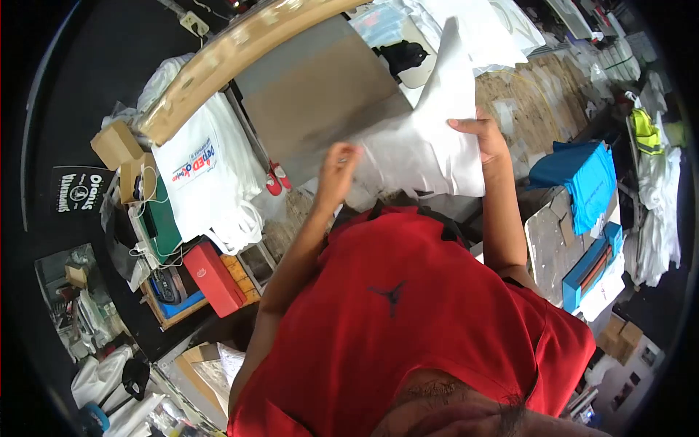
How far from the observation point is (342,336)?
0.197m

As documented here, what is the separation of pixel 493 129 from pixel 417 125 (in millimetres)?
124

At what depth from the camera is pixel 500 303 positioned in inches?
7.05

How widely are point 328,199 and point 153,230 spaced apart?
0.932 metres

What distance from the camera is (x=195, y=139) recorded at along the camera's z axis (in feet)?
2.016

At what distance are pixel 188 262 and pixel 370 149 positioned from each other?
112.9cm

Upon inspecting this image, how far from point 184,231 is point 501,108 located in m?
1.972

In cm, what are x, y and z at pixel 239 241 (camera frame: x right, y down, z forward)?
(-36.3, 9.1, 66.8)

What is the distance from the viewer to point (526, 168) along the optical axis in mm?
1285

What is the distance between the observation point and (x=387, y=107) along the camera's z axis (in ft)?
1.627

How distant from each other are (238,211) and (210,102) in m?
0.360

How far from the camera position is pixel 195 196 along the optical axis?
1.927ft

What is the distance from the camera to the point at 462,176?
1.157 ft

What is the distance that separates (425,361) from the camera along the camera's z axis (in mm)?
153

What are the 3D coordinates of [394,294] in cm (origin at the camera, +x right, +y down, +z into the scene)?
(5.0, 9.3, 24.5)

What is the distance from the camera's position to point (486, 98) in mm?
1257

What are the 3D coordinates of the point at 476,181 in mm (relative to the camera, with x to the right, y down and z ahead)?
(219, -55, 346)

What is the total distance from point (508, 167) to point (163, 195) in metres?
1.141
